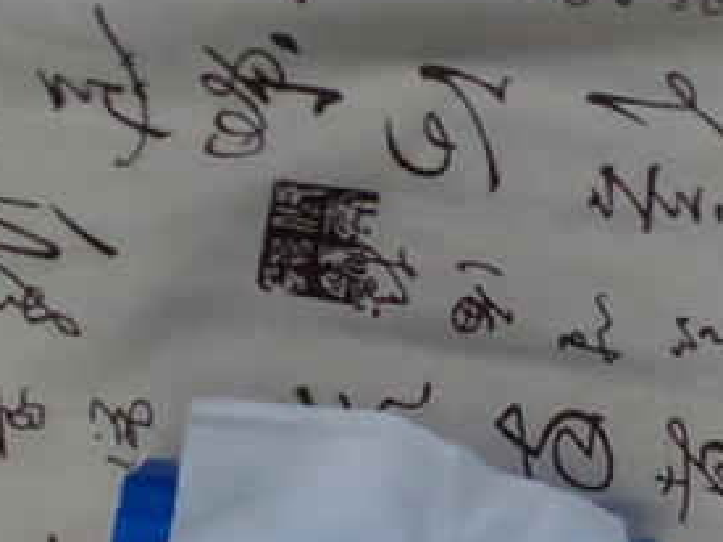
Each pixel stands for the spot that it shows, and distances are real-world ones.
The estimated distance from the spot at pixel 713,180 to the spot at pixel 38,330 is 18.6 cm.
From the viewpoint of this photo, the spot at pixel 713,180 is 31.9 cm away.
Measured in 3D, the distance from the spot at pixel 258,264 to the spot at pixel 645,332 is 10.7 cm.
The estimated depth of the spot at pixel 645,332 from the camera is 32.0 cm.
